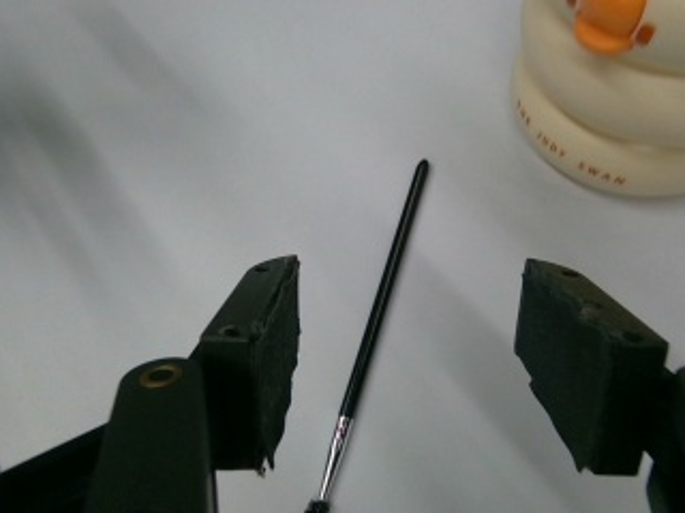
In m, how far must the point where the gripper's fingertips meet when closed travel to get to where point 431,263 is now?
0.08

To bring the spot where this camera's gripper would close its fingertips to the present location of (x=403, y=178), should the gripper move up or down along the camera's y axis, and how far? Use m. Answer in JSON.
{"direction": "up", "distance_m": 0.043}

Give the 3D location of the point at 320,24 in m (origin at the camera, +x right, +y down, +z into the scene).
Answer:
(-0.012, -0.126, 0.253)

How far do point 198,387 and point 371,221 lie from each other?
0.14 metres

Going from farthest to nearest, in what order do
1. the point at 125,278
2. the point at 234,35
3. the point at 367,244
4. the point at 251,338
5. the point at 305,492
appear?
the point at 234,35 > the point at 125,278 > the point at 367,244 > the point at 305,492 > the point at 251,338

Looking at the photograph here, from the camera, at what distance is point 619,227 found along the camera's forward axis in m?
0.17

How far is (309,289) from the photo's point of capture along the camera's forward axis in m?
0.20

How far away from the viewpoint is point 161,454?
0.05 m

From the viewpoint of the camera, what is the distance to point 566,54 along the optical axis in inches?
5.54

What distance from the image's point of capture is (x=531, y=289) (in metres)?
0.10

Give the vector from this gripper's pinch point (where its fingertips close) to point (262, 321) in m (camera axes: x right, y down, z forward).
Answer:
(-0.027, 0.002, -0.035)

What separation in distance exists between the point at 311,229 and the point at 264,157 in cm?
4.9

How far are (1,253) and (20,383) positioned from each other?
0.242 feet

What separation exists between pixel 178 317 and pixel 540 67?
0.575 ft

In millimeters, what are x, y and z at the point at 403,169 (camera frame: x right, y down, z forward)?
(28, -39, 207)

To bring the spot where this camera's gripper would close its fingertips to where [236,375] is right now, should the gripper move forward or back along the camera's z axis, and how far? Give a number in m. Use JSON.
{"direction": "back", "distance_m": 0.041}

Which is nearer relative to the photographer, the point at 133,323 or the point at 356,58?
the point at 133,323

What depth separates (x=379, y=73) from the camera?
0.757ft

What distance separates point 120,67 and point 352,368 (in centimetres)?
22.6

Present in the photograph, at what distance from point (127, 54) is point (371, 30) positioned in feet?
0.48

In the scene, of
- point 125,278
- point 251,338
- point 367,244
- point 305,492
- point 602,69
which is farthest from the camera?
point 125,278

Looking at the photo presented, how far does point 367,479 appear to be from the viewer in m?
0.17

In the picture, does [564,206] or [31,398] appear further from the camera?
[31,398]

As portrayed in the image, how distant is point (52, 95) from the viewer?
11.13 inches

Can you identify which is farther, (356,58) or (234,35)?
(234,35)

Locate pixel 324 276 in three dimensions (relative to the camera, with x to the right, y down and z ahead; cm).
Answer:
(-0.7, 0.9, 19.8)

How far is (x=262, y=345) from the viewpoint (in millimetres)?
73
